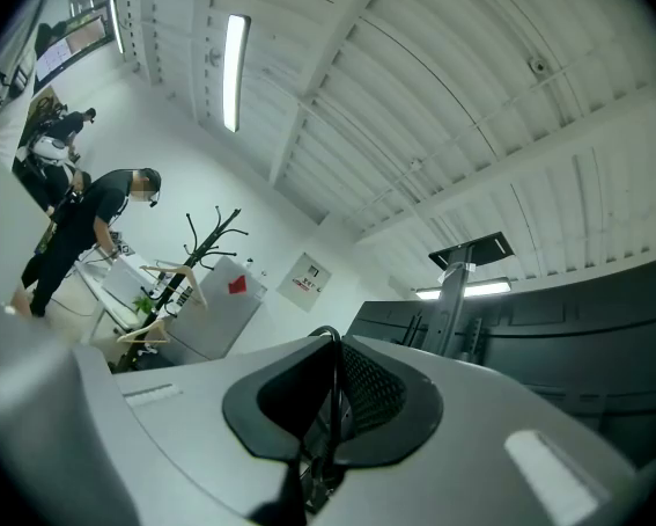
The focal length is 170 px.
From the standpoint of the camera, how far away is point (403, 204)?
1.713 metres

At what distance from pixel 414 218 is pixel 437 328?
1.467 metres

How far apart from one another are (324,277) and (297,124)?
1.755 m

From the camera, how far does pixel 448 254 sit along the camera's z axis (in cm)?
48.4

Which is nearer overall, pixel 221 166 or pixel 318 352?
pixel 318 352

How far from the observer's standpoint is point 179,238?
174.0 cm

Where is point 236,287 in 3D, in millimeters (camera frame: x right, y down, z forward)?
(-805, 225, 1453)

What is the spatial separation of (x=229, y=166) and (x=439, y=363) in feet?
9.483

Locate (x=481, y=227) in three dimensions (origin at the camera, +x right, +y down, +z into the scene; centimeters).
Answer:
(149.9, -32.7, 133.5)

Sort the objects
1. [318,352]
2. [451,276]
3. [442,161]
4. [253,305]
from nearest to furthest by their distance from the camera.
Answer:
[318,352] < [451,276] < [442,161] < [253,305]

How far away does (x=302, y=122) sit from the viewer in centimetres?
144.0

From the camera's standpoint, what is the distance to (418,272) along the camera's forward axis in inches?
99.92

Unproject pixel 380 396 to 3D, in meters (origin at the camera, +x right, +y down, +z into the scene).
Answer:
(0.023, 0.063, 0.069)

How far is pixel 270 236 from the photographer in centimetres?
216.1

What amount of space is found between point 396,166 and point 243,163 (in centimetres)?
211.5

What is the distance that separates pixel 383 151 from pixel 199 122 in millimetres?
2990

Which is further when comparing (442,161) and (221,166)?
(221,166)

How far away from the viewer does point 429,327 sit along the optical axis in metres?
0.376

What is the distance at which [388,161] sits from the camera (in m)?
1.391

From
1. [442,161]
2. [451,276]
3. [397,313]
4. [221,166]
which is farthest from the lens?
[221,166]

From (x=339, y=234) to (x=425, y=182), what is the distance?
1353 mm

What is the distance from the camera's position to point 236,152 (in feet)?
7.167

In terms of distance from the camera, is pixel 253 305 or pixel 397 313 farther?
pixel 253 305
